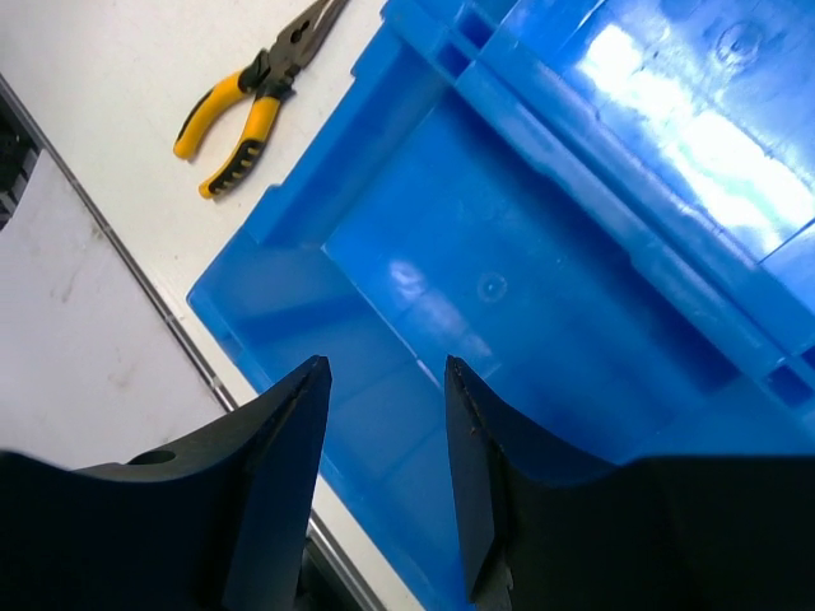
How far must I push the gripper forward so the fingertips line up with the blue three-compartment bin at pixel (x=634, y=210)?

1in

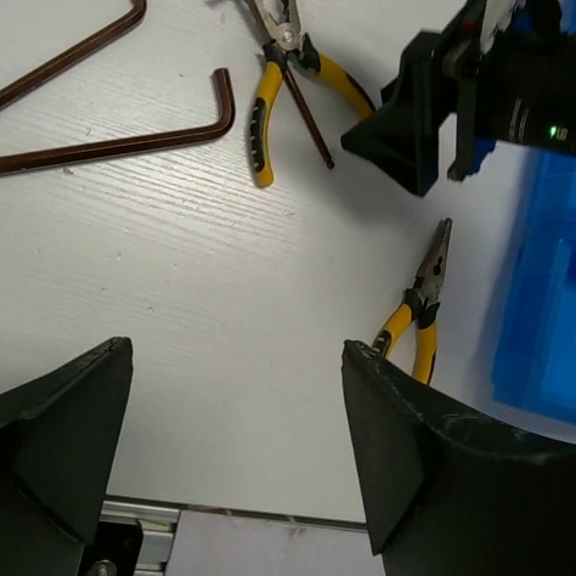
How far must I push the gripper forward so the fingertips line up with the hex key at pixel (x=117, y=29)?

10in

